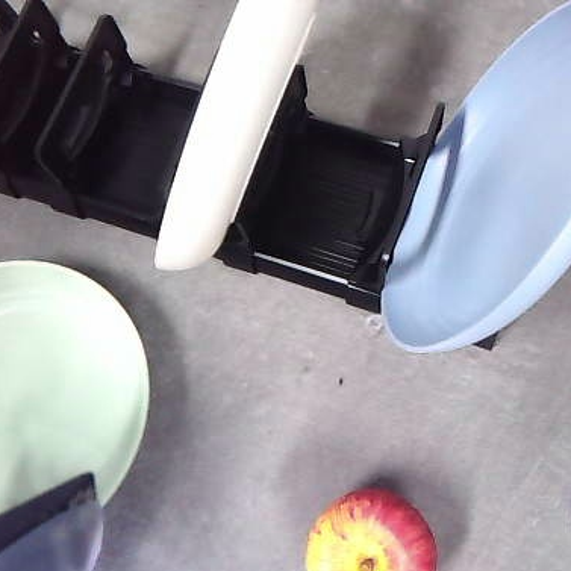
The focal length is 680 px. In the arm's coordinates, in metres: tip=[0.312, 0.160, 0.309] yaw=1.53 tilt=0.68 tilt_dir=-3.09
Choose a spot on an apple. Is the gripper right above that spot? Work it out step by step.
Apple: pixel (370, 559)
Going straight down, the gripper lands at: (372, 543)
Offset right in the image ≈ -0.001 m
Offset up in the image ≈ -0.008 m
Image right, in the arm's axes = (cos(yaw), sin(yaw)) = (cos(1.53), sin(1.53)) = (0.041, 0.999)
Image up, in the arm's axes = (-sin(yaw), cos(yaw)) = (-0.999, 0.041)
Move = offset right * image right + offset up * image up = -0.001 * (0.041, 0.999) + (-0.008) * (-0.999, 0.041) = (0.008, -0.001) m
New position = tip + move = (0.312, 0.160) + (0.008, -0.001) = (0.320, 0.159) m
Distance to move = sqrt(0.008^2 + (-0.001)^2) = 0.008 m
Lined up (within 0.02 m)? 0.008 < 0.02, so yes
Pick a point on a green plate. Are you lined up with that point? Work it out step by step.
Green plate: pixel (6, 385)
Going straight down, the gripper lands at: (372, 543)
Offset right in the image ≈ -0.243 m
Offset up in the image ≈ 0.103 m
Image right, in the arm's axes = (cos(yaw), sin(yaw)) = (cos(1.53), sin(1.53)) = (0.041, 0.999)
Image up, in the arm's axes = (-sin(yaw), cos(yaw)) = (-0.999, 0.041)
Move = offset right * image right + offset up * image up = -0.243 * (0.041, 0.999) + 0.103 * (-0.999, 0.041) = (-0.113, -0.239) m
New position = tip + move = (0.312, 0.160) + (-0.113, -0.239) = (0.199, -0.079) m
Distance to move = sqrt((-0.113)^2 + (-0.239)^2) = 0.264 m
Lined up (within 0.02 m)? 0.264 >= 0.02, so no
